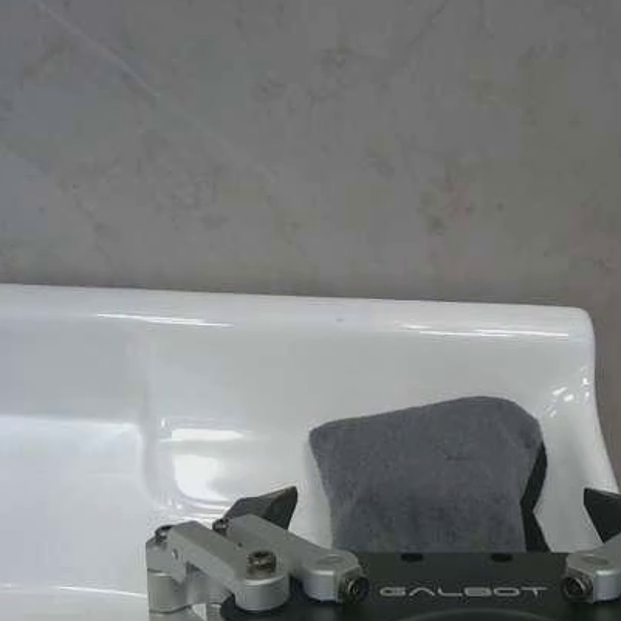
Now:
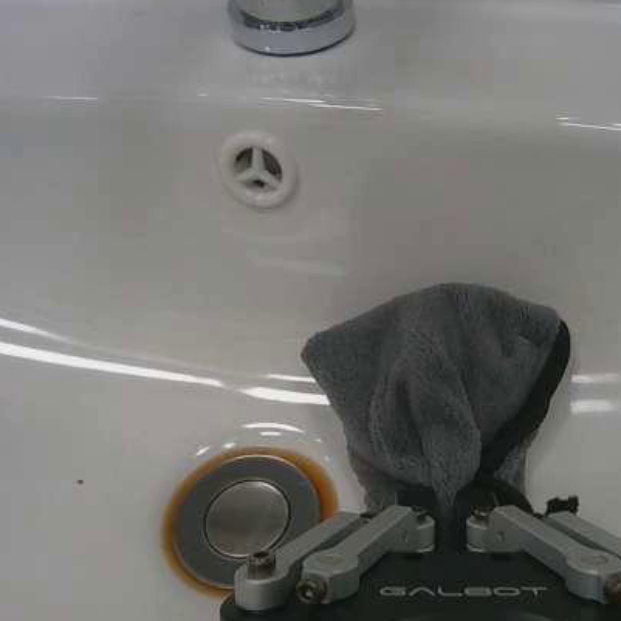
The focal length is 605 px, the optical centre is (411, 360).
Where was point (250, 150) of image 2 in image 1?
out of view
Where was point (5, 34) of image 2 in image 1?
out of view
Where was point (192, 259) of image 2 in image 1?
out of view
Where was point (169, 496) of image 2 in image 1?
out of view
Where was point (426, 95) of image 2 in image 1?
out of view
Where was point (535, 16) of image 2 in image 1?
out of view
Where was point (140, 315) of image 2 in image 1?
out of view
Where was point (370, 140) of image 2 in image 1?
out of view
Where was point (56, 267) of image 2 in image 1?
out of view
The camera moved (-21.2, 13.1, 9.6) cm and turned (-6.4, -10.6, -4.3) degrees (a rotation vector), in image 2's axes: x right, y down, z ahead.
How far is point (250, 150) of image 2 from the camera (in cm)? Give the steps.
In image 1: out of view, so can't triangulate
Depth ≈ 21.2 cm
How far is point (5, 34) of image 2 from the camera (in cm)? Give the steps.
In image 1: out of view, so can't triangulate
Depth ≈ 24.0 cm
